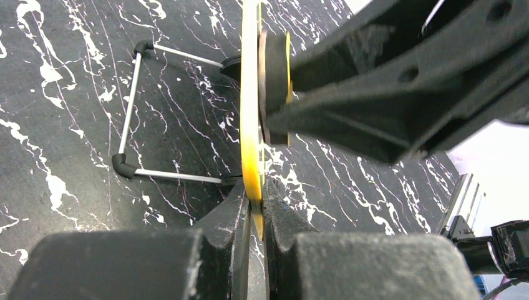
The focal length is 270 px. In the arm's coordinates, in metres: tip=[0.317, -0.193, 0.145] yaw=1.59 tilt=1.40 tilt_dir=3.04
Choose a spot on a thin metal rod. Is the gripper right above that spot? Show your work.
Thin metal rod: pixel (162, 48)
Going straight down, the gripper lands at: (177, 229)
Gap right in the picture ≈ -0.050 m
Gap up in the picture ≈ 0.204 m
Picture right, in the arm's axes = (cos(yaw), sin(yaw)) = (cos(1.59), sin(1.59)) = (-0.019, 1.000)
Picture up, in the arm's axes = (-sin(yaw), cos(yaw)) = (-1.000, -0.019)
Move = gap right × picture right + gap up × picture up = -0.050 × (-0.019, 1.000) + 0.204 × (-1.000, -0.019) = (-0.203, -0.054) m
Goal = tip + move = (0.317, -0.193) + (-0.203, -0.054) = (0.114, -0.247) m
Distance to move = √((-0.203)² + (-0.054)²) = 0.210 m
Lined up (within 0.02 m)? 0.210 ≥ 0.02, so no
